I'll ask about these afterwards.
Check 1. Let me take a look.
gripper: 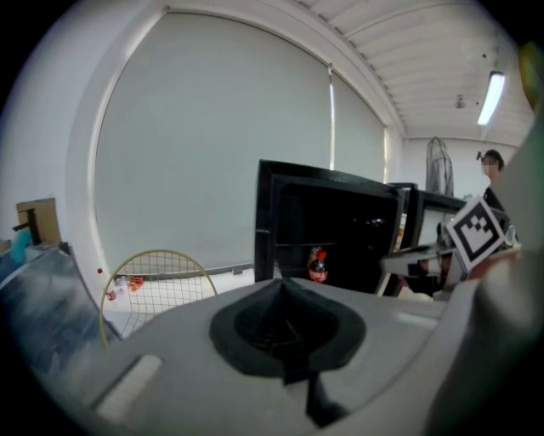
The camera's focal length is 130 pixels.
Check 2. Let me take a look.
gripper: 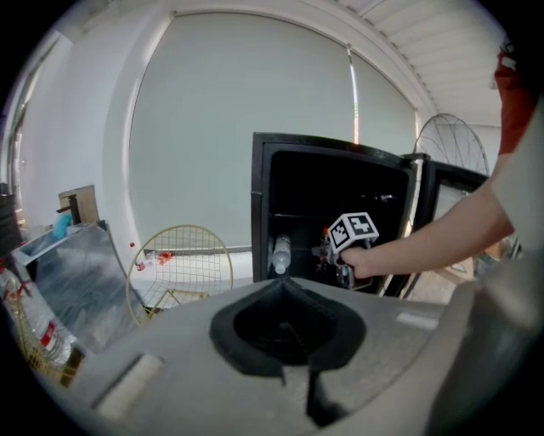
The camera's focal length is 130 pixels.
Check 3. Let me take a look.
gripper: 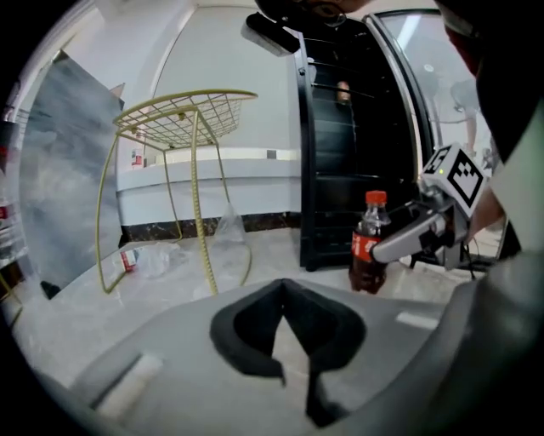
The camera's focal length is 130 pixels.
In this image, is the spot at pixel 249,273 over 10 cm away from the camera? Yes
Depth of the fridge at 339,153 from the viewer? 53.2 cm
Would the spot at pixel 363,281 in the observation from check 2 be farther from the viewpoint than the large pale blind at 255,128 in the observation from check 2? No
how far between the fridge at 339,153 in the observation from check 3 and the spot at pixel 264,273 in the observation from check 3 58.5 cm
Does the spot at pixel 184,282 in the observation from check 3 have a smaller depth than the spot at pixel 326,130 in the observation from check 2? Yes
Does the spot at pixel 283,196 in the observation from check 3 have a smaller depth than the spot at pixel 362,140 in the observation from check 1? Yes
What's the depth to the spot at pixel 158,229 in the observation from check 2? 71.8 cm
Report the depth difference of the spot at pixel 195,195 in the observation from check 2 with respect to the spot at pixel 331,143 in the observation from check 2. 52.7 cm
